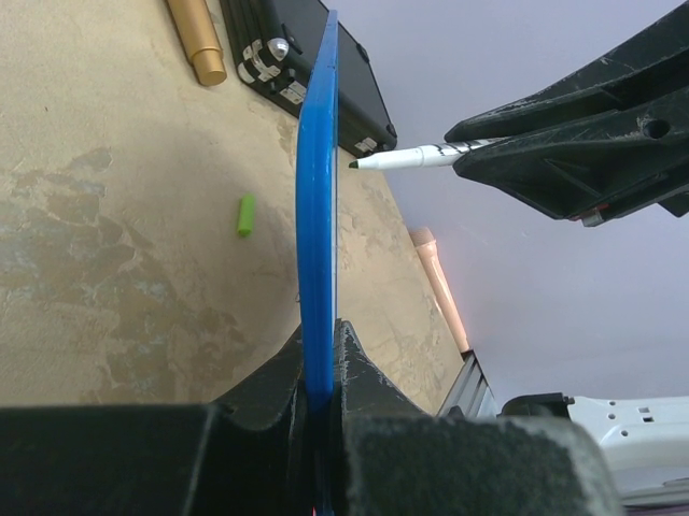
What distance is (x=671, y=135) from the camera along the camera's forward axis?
0.551 ft

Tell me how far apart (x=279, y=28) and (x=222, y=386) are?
1.167 ft

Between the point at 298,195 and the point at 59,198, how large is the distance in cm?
22.5

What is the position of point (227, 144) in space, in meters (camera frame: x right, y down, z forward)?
(-0.113, -0.107, 0.384)

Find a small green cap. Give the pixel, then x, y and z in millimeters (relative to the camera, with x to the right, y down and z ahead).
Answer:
(244,215), at (-90, -39, 354)

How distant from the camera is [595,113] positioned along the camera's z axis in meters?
0.19

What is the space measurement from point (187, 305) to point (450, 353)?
50.8 cm

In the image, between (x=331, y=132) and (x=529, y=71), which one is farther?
(x=529, y=71)

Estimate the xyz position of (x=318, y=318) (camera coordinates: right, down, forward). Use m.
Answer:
(-0.006, 0.010, 0.077)

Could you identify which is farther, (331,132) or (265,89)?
(265,89)

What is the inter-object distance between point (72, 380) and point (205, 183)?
182mm

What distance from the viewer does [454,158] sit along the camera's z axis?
188 millimetres

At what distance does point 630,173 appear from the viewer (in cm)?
19.5

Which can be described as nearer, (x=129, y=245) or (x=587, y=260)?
(x=129, y=245)

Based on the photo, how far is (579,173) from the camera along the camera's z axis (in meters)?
0.20

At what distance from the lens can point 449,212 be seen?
74.6 cm

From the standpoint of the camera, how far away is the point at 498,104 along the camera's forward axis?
0.69m

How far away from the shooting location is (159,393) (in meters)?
0.23
